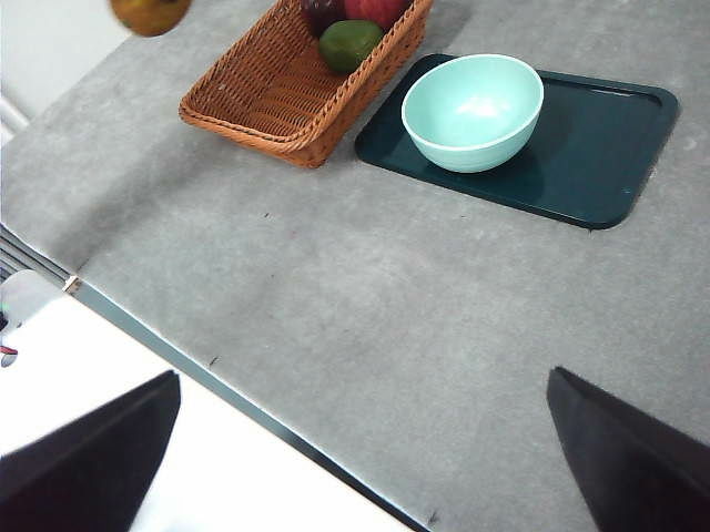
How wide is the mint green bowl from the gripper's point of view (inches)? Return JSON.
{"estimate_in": 4.6}
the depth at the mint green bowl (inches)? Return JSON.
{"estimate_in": 19.0}
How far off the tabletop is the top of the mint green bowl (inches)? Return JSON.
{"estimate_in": 2.4}
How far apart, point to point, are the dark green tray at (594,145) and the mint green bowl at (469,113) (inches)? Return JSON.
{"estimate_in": 4.6}
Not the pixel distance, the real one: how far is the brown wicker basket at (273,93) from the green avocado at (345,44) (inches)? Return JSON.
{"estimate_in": 4.6}
